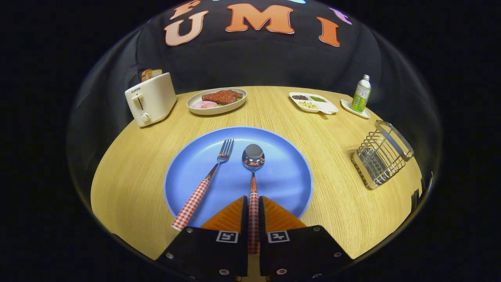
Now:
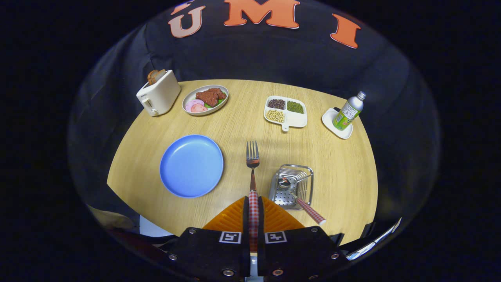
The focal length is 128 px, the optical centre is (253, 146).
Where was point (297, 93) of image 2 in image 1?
[307, 90]
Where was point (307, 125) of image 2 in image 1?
[338, 110]
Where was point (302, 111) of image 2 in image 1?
[325, 101]
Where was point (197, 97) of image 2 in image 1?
[205, 99]
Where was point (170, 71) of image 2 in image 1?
[168, 73]
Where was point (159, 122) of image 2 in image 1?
[152, 133]
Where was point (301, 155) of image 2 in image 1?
[354, 134]
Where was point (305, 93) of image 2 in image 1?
[312, 91]
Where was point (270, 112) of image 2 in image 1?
[302, 104]
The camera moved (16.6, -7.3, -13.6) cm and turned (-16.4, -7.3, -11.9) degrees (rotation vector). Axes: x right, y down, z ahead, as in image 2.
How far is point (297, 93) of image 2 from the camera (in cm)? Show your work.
In image 1: (307, 90)
Lens distortion: too large to triangulate
Estimated depth ≈ 49.7 cm
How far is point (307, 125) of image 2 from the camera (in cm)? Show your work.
In image 1: (338, 110)
Lens distortion: too large to triangulate
Estimated depth ≈ 40.5 cm
